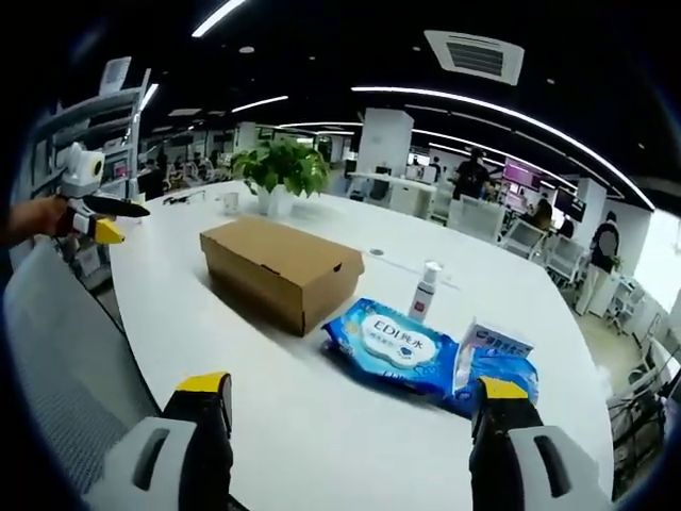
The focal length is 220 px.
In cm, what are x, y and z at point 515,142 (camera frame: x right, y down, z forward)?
(427.1, -341.6, 391.9)

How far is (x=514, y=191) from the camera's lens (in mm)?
2626

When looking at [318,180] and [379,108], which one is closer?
[318,180]

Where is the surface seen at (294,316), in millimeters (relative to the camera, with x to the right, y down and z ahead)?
(-80, 61, 306)

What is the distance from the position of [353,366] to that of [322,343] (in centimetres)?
5.9

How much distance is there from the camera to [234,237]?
0.374m

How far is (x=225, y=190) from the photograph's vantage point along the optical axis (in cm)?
128.3

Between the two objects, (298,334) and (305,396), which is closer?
(305,396)

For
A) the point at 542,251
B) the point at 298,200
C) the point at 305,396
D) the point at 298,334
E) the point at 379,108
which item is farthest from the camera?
the point at 379,108

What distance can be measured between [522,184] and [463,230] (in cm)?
162.2

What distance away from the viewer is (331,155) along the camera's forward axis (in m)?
5.457

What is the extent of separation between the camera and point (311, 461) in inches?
6.38

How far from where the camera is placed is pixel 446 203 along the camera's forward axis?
2787 mm

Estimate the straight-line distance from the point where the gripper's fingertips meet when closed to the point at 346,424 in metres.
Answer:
0.136

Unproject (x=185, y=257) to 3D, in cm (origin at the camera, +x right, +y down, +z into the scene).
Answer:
(-42.4, -4.2, 46.4)

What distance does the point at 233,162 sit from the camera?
0.670 meters

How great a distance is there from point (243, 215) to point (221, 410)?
853 mm

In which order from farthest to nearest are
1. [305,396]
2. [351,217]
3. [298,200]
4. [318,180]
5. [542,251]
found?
1. [542,251]
2. [298,200]
3. [351,217]
4. [318,180]
5. [305,396]

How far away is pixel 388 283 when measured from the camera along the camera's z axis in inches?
19.16

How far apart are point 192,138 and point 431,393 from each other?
7.027 m

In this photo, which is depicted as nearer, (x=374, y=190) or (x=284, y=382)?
(x=284, y=382)

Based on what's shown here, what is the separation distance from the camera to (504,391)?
2.98 inches

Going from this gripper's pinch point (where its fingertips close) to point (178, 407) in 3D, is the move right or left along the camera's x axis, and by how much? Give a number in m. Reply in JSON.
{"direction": "left", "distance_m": 0.082}

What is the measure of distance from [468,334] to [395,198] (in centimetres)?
310.2

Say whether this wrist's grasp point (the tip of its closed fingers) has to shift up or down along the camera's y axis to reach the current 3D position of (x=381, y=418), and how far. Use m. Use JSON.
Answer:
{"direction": "down", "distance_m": 0.110}

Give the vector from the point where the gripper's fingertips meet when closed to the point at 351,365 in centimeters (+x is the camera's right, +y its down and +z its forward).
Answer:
(-1.0, 6.8, 15.7)

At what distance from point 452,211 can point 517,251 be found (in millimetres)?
965
